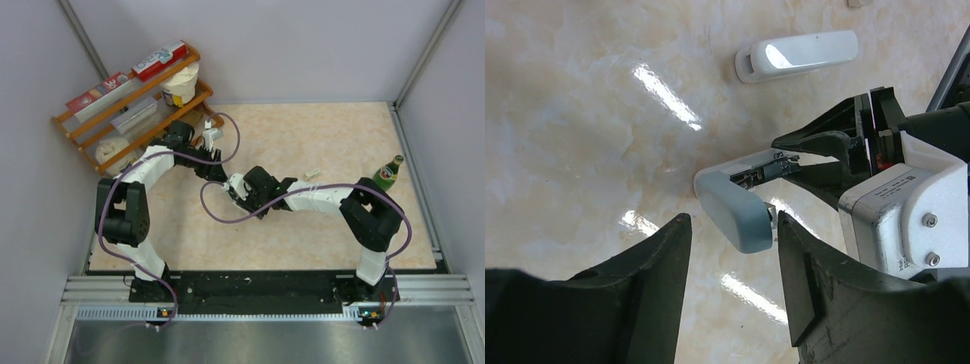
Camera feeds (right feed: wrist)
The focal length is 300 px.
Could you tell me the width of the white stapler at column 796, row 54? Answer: 2.8 cm
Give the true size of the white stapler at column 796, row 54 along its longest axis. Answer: 11.2 cm
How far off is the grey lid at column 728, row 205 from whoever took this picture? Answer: 16.0 cm
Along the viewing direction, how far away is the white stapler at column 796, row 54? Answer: 24.1 cm
